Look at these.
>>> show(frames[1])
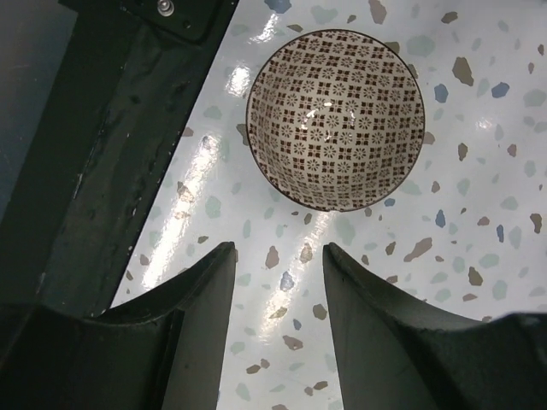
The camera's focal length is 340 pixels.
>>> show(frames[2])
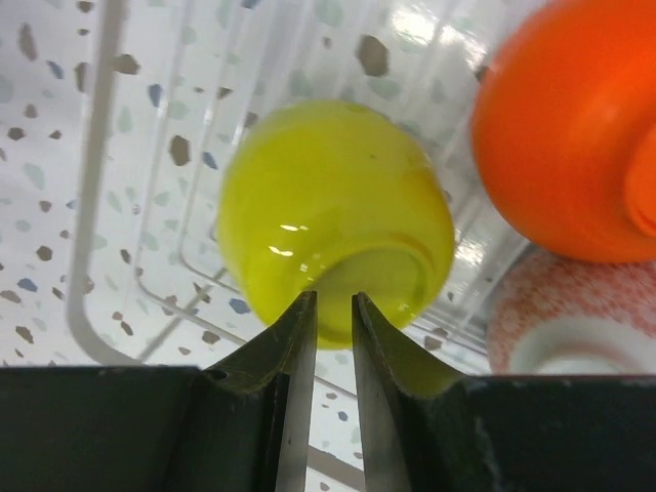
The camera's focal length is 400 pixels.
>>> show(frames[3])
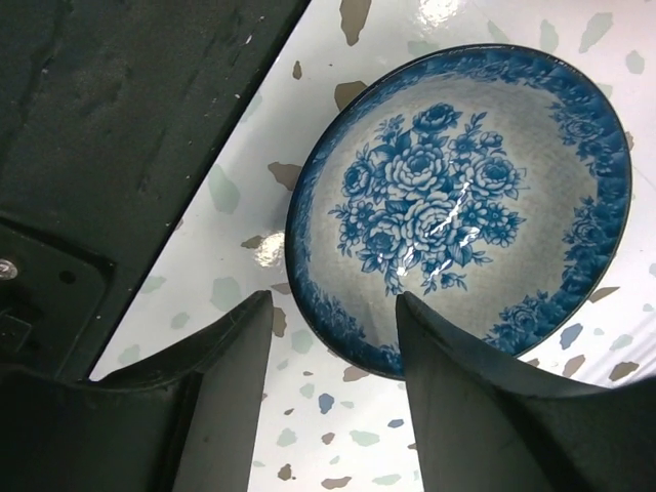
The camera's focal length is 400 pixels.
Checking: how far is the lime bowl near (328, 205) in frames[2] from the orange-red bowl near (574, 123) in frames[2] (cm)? 8.5 cm
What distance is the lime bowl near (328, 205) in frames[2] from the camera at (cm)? 14.5 cm
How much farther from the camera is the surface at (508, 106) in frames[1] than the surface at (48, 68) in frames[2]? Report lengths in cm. 4.0 cm
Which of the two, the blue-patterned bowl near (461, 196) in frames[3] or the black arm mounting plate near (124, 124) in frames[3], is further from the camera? the blue-patterned bowl
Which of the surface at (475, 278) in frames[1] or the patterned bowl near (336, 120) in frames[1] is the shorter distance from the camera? the patterned bowl near (336, 120) in frames[1]
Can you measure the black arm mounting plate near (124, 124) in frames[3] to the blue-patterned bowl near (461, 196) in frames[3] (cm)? 14.0 cm
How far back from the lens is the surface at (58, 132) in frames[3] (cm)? 15.1 cm
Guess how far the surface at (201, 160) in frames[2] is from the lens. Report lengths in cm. 25.1 cm
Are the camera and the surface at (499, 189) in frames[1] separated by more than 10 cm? yes
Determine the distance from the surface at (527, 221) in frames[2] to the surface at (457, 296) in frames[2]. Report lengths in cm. 9.5 cm
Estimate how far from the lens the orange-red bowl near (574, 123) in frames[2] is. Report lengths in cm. 12.8 cm
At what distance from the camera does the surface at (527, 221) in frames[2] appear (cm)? 16.4 cm
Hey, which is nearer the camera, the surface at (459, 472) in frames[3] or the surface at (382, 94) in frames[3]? the surface at (459, 472) in frames[3]
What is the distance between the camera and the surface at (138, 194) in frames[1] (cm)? 29.3 cm
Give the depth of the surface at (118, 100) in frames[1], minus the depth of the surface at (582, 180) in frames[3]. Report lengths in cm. 13.5 cm
